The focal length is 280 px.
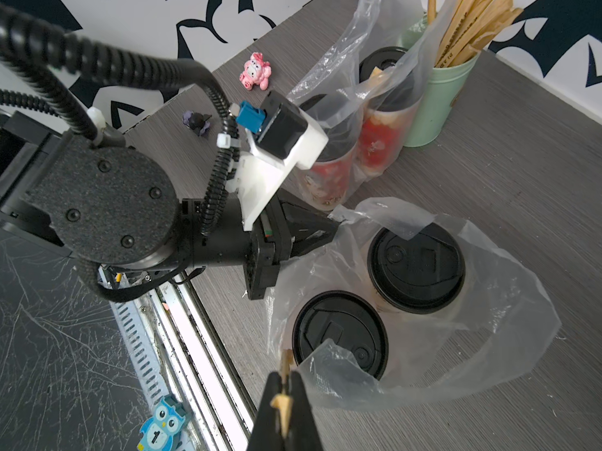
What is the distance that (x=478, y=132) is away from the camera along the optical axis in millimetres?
509

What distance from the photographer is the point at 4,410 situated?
432 mm

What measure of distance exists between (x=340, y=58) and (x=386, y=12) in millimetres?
87

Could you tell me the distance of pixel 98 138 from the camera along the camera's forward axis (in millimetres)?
149

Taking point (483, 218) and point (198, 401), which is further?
point (483, 218)

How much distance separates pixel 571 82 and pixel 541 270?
342mm

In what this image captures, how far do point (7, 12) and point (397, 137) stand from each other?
15.82 inches

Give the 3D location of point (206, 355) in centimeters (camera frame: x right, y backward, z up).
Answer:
(-15.2, -42.8, -19.1)

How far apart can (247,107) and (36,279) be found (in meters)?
0.609

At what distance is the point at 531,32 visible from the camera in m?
0.526

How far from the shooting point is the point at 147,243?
151 mm

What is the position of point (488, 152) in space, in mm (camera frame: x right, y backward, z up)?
(321, -493, 116)

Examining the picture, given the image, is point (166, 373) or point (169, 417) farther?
point (166, 373)

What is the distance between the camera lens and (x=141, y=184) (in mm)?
153

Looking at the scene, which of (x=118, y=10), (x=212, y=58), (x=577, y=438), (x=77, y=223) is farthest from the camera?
(x=212, y=58)

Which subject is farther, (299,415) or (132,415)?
(132,415)

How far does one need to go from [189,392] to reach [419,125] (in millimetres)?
537

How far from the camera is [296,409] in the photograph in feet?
0.249

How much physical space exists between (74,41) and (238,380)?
43.6 centimetres

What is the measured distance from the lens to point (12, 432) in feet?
1.374

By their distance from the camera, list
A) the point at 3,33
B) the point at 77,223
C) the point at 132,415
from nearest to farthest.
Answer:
the point at 3,33, the point at 77,223, the point at 132,415

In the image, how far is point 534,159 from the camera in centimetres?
48.0

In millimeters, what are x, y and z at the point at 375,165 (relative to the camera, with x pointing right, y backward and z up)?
(121, -465, 92)
